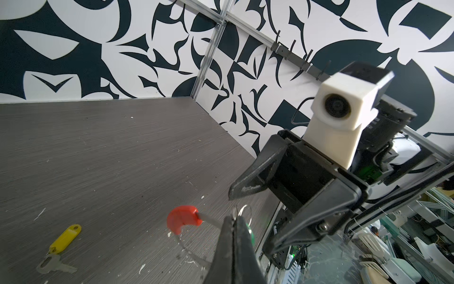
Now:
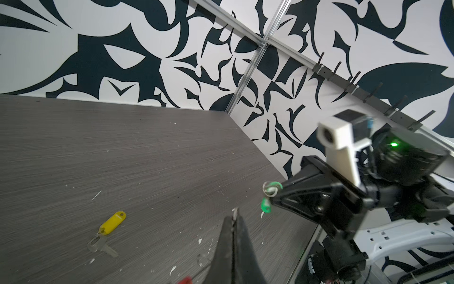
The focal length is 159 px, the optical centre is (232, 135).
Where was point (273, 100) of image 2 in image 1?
[237, 81]
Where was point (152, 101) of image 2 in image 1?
[101, 94]
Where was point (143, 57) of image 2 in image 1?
[76, 43]
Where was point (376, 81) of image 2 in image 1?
[326, 58]
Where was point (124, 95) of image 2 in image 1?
[61, 90]
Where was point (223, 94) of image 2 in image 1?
[185, 78]
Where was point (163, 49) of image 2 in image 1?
[102, 32]
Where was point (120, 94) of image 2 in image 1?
[55, 91]
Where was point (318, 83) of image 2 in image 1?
[277, 62]
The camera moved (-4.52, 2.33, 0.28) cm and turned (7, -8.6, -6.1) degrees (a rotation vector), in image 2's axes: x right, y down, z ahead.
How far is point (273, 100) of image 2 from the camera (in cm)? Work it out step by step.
Same point in image 1: (237, 81)
Lens distortion: small
With the camera's turn undone = (237, 81) rotated by (-7, 8.6, 6.1) degrees = (265, 103)
Disparity in x = 265 − 273 = -8 px, too small to triangulate
Depth by eye ≈ 85.5 cm
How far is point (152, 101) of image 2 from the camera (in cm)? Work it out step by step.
Same point in image 1: (101, 94)
Lens distortion: small
With the camera's turn undone = (101, 94) rotated by (-7, 8.6, 6.1) degrees = (143, 106)
Disparity in x = 143 − 152 = -9 px, too small to triangulate
Depth by eye ≈ 68.7 cm
